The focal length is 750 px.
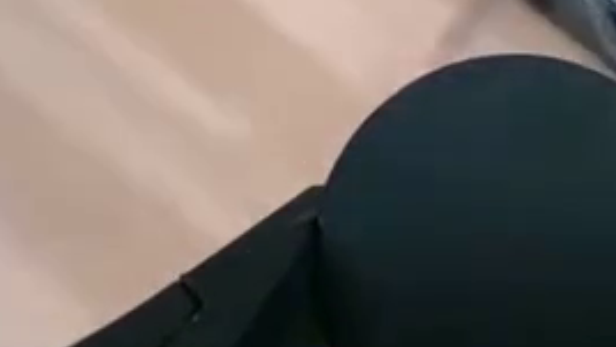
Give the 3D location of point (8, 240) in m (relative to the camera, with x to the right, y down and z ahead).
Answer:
(-0.112, 0.024, 0.312)

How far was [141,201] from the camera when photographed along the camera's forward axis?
322mm

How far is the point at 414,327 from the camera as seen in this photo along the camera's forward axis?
8.6 centimetres

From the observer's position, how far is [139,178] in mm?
325

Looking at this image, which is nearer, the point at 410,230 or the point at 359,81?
the point at 410,230

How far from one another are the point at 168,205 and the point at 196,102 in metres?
0.047

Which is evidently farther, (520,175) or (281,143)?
(281,143)

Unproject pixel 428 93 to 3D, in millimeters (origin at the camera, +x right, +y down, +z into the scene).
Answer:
(15, -10, 90)

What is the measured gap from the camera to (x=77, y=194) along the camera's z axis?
0.320m

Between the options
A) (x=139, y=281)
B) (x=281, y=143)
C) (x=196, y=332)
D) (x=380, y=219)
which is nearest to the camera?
(x=196, y=332)

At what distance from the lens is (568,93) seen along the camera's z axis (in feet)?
0.278

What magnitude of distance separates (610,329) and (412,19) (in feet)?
0.980

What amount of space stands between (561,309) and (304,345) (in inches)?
1.15

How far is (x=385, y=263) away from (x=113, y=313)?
24.0cm

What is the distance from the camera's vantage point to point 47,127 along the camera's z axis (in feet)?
1.066

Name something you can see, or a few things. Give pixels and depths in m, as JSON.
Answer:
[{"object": "black round cap", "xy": [518, 224], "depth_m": 0.085}]

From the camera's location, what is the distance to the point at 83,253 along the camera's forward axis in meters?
0.314

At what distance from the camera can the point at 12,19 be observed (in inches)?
13.16
